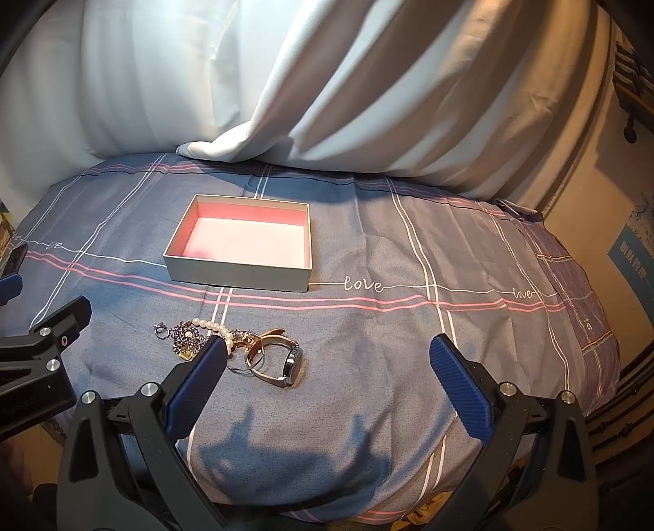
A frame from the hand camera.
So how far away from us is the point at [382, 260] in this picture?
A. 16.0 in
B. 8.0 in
A
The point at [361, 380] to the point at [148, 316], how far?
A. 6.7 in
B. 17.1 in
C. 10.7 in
C
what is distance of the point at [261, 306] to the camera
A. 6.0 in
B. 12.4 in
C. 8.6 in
B
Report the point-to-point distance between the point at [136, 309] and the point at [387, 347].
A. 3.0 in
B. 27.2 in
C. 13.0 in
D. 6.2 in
C
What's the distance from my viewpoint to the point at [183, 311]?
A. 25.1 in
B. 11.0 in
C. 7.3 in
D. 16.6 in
B
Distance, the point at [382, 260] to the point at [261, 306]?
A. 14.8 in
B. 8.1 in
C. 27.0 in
B
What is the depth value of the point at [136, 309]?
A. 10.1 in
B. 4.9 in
A
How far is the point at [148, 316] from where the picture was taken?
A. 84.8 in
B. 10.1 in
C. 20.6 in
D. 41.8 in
B
